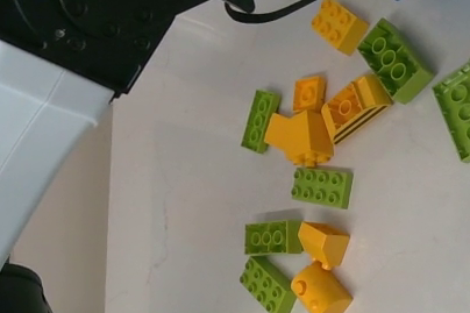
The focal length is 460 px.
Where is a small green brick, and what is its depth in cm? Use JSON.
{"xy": [320, 186], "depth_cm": 41.6}
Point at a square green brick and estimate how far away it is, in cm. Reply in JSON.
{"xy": [265, 239], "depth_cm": 44.9}
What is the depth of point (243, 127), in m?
0.520
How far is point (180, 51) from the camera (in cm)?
64.1
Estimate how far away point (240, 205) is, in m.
0.514
